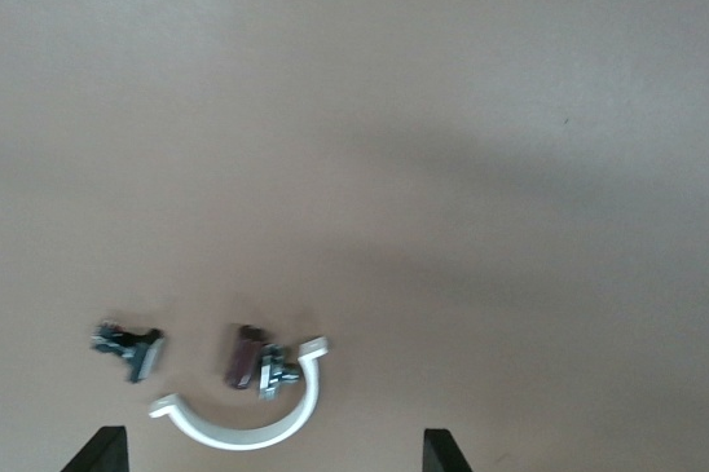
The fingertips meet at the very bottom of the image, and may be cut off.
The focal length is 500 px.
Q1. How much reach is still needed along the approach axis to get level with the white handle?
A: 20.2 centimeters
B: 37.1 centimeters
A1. B

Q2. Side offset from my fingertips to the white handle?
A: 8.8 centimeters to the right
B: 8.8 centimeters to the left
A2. B

